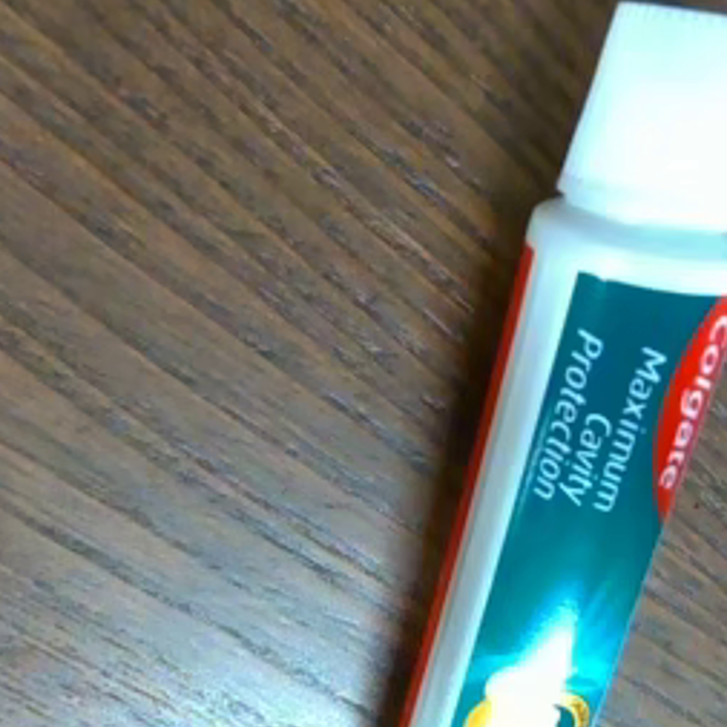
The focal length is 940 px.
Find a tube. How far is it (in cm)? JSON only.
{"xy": [633, 277], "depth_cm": 8.9}
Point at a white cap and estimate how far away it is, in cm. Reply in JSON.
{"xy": [670, 136], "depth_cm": 8.7}
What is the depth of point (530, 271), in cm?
9.4
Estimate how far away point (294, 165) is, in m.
0.097
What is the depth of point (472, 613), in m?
0.107
